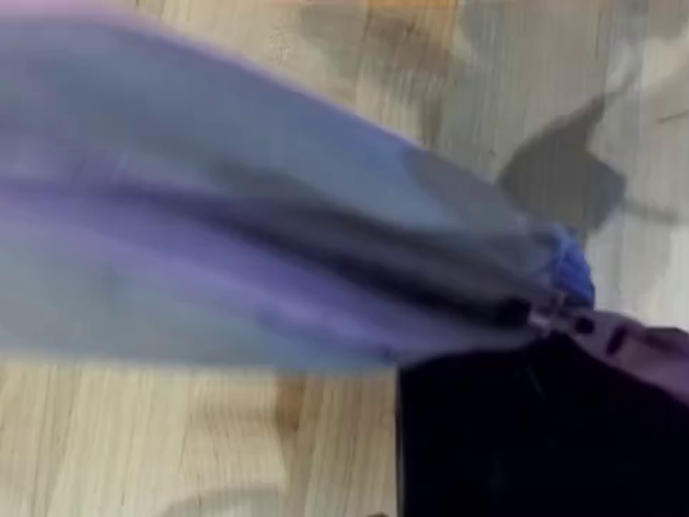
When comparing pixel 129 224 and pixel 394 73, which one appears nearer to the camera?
pixel 129 224

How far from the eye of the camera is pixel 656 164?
0.922 ft

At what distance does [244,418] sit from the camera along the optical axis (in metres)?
0.231

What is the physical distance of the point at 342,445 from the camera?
23.6 cm

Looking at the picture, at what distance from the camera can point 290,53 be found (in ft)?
0.834

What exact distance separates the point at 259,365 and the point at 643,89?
0.843ft

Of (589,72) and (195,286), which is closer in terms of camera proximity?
(195,286)

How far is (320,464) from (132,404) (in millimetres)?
84

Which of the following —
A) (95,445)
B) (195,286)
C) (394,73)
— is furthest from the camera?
(394,73)

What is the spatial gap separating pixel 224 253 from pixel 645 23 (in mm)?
274

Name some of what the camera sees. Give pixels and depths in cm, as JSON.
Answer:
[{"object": "lavender bag", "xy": [218, 244], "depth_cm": 18.9}]

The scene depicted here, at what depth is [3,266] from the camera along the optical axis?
20.3cm

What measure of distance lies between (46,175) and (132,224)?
0.133 ft

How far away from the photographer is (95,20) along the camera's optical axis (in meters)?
0.230

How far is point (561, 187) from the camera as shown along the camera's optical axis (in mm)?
270

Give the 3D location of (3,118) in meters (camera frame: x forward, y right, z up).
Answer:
(0.208, -0.128, 0.053)

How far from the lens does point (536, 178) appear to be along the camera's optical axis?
0.268m

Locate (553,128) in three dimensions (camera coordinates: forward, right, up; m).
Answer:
(0.273, 0.112, 0.070)
